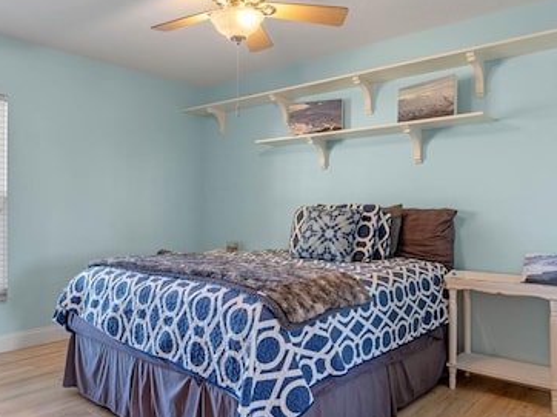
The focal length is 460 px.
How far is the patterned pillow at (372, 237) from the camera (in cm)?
308.8
